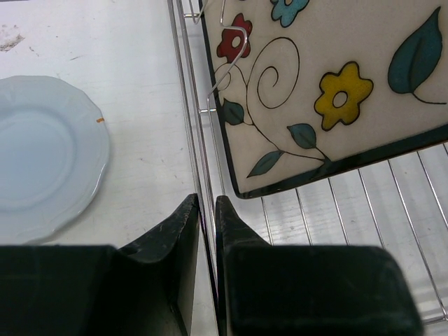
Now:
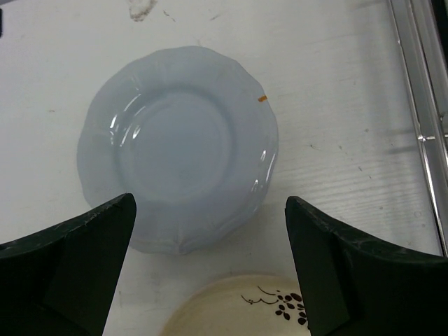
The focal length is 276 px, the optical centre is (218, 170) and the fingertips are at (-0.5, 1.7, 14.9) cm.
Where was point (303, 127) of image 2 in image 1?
[135, 145]
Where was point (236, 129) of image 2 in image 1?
[77, 143]
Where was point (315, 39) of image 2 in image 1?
[150, 83]
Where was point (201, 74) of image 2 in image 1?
[54, 99]
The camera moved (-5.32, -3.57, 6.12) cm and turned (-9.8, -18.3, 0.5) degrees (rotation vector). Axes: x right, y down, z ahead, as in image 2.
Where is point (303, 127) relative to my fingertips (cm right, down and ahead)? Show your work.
Same point in image 1: (135, 145)
Lens distortion: small
Corrected for the turn = (135, 145) rotated by (9.8, 18.3, -0.5) degrees = (224, 98)
Shift in x = 224 - 303 = -79 px
Pixels from centre = 224 - 218 = 6 px
Depth = (focal length · move right - pixels from centre · move ahead) / shift = (276 · (-5.32) - 6 · 6.12) / (-79) = (-1468.32 - 36.72) / (-79) = -1505.04 / (-79) = 19.1 cm
Right of the camera = (x - centre x) · depth / focal length = (303 - 218) · 19.1 / 276 = 5.9 cm
Down from the camera = (y - centre y) · depth / focal length = (127 - 170) · 19.1 / 276 = -3.0 cm
From the fingertips = (right, down, depth) - fingertips = (5.9, -3.0, 19.1) - (-0.5, 1.7, 14.9) = (6.4, -4.7, 4.2) cm
Between the fingers? no
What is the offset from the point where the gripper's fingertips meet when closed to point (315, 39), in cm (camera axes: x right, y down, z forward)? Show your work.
Same point in image 1: (150, 83)
Lens distortion: small
Corrected for the turn = (150, 83) rotated by (9.8, 18.3, -0.5) degrees = (237, 31)
Shift in x = 237 - 315 = -78 px
Pixels from centre = 237 - 218 = 19 px
Depth = (focal length · move right - pixels from centre · move ahead) / shift = (276 · (-5.32) - 19 · 6.12) / (-78) = (-1468.32 - 116.28) / (-78) = -1584.6 / (-78) = 20.3 cm
Right of the camera = (x - centre x) · depth / focal length = (315 - 218) · 20.3 / 276 = 7.1 cm
Down from the camera = (y - centre y) · depth / focal length = (39 - 170) · 20.3 / 276 = -9.6 cm
From the fingertips = (right, down, depth) - fingertips = (7.1, -9.6, 20.3) - (-0.5, 1.7, 14.9) = (7.6, -11.3, 5.4) cm
Between the fingers? no
